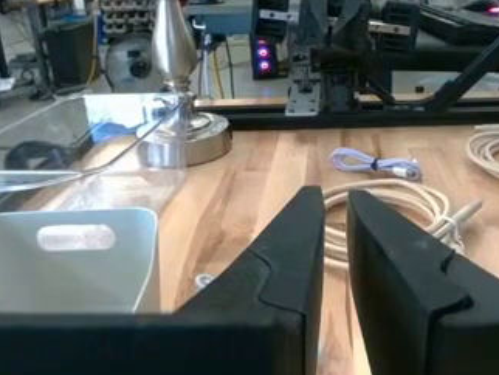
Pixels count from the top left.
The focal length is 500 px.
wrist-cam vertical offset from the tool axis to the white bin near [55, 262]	Down 144 mm.
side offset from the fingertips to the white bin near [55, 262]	Left 165 mm.
